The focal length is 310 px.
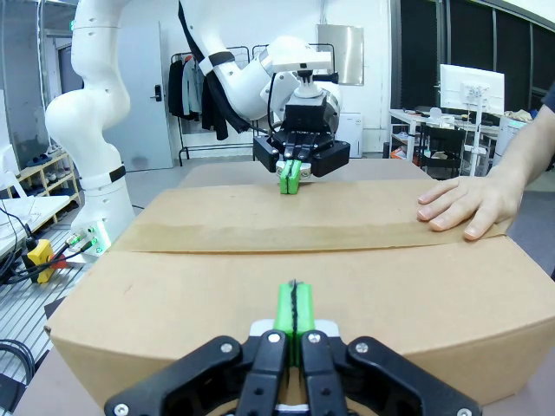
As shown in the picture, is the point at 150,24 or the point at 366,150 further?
the point at 366,150

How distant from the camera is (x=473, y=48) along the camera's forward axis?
11.472 ft

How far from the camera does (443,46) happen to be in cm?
353.8

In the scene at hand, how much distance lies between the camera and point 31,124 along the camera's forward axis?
8.065 feet

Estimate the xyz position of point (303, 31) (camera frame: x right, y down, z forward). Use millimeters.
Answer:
(310, -2344, 3438)

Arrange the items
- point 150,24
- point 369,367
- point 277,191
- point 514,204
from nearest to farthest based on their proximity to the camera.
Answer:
1. point 369,367
2. point 514,204
3. point 277,191
4. point 150,24

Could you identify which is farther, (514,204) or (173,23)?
(173,23)

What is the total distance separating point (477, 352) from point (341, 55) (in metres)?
4.057

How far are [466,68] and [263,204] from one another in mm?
2930

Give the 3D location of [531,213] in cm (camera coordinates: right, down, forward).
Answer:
(250.7, -2.8, 234.5)

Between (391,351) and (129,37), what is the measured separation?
4248 mm

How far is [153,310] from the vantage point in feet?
0.553

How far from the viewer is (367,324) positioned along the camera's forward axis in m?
0.155

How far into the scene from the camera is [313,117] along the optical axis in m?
0.384

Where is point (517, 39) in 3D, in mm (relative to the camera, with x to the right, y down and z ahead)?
(3882, -2881, 3315)

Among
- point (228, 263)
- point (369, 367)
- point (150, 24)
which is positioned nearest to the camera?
point (369, 367)

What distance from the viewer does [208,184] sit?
674 millimetres

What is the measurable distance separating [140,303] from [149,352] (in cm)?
4.1

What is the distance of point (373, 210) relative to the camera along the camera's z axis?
0.284 m

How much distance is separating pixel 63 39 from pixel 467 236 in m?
5.288

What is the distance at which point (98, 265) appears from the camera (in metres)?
0.209

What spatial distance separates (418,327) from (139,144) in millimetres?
4093

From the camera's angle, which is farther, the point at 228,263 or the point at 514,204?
the point at 514,204
